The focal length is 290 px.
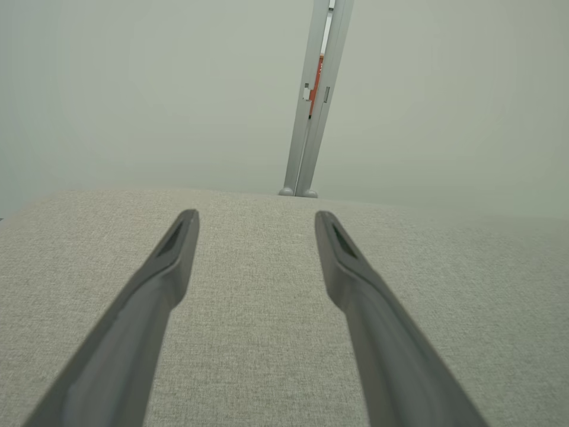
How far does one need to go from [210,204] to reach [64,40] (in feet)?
1.718

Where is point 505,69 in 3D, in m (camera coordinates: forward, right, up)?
(0.690, 0.500, 0.328)

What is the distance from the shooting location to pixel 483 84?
2.303 ft

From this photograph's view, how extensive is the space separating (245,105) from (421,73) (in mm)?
401

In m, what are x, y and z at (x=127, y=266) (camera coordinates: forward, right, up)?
(0.267, -0.154, -0.052)

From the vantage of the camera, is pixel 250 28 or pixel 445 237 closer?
pixel 445 237

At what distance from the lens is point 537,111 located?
0.751 metres

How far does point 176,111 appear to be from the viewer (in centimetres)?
64.2

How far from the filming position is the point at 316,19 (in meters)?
0.591

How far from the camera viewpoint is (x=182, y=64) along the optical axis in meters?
0.596

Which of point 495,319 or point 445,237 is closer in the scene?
point 495,319

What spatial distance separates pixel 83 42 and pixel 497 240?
82.9 cm

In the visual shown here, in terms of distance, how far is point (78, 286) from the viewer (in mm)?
239

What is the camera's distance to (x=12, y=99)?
572mm

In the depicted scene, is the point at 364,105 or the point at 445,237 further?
the point at 364,105

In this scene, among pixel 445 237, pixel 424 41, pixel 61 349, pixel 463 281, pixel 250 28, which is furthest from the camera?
pixel 424 41

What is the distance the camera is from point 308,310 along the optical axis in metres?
0.262

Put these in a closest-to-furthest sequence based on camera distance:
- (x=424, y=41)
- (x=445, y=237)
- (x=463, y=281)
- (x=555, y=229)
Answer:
(x=463, y=281) → (x=445, y=237) → (x=555, y=229) → (x=424, y=41)

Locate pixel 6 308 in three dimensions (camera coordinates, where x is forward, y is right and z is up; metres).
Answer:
(0.208, -0.229, -0.080)

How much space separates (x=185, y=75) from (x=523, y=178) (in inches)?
36.26

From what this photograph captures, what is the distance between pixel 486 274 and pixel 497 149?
0.588m

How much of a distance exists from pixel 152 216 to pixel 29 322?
171 millimetres

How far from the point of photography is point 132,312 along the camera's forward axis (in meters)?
0.062
